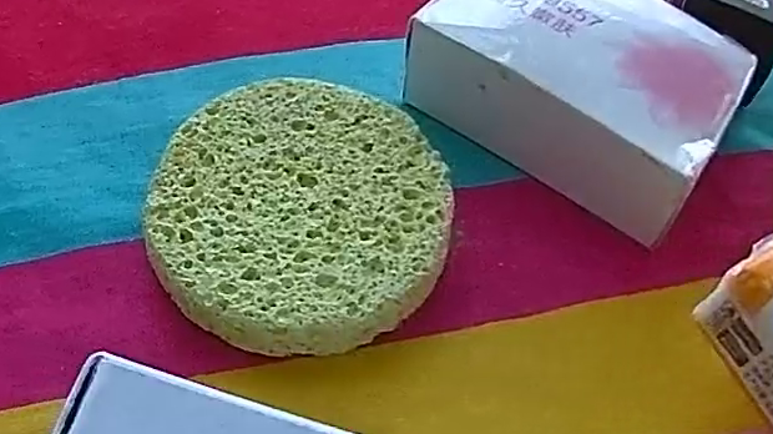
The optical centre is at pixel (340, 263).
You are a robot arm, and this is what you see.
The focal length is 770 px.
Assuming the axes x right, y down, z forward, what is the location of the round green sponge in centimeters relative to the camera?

-1.0, -2.2, 19.1

